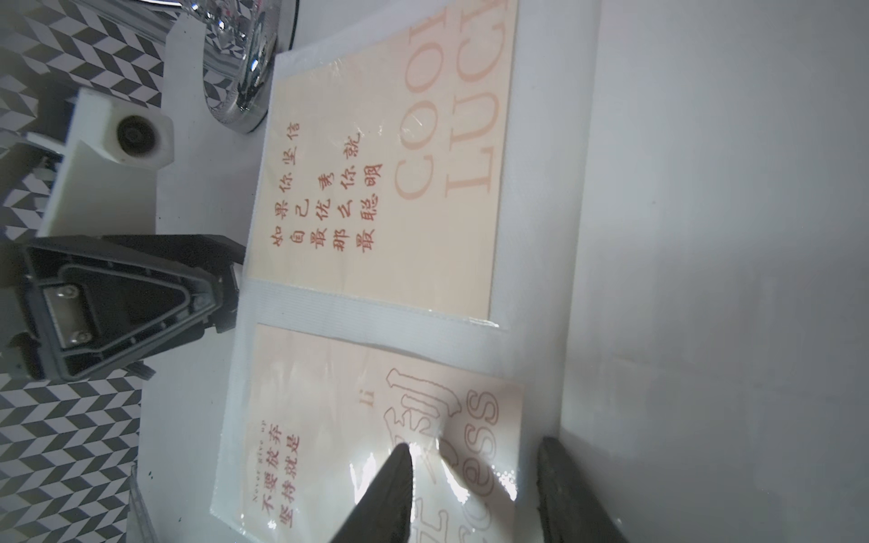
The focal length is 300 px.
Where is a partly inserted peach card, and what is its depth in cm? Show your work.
Location: (375, 217)
Endpoints: (366, 297), (390, 37)
Size in pixels = √((390 - 366)² + (297 - 37)²) = 261 px
True size ≈ 11.1 cm
Depth = focal length × true size / size in pixels = 300 × 11.1 / 261 = 12.8 cm
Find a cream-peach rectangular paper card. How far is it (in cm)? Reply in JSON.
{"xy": [342, 398], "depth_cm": 13.4}
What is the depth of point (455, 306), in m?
0.109
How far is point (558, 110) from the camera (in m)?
0.097
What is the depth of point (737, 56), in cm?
7.5
